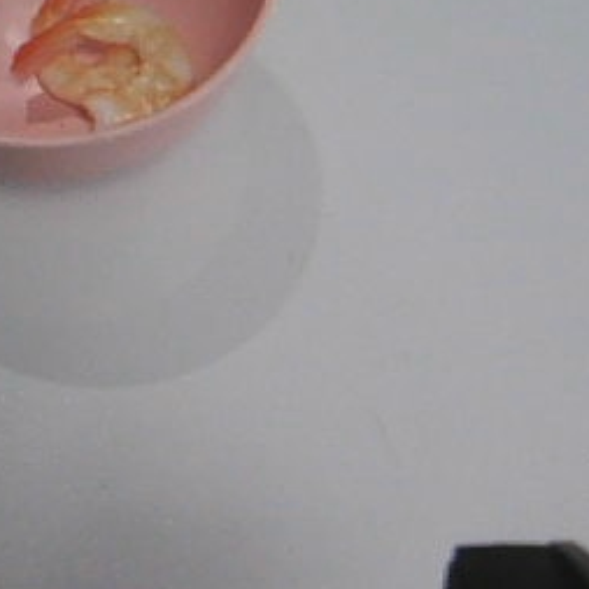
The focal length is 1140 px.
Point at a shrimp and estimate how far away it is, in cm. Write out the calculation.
Position in the image: (105, 57)
Opposite edges: (77, 106), (140, 8)
Size in pixels = √((140 - 77)² + (106 - 8)²) = 117 px
Actual size ≈ 3.7 cm
Distance = focal length · actual size / size in pixels = 1140 · 3.7 / 117 = 36.1 cm
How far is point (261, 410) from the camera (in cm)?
33.3
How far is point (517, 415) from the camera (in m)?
0.336
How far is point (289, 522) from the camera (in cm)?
32.1
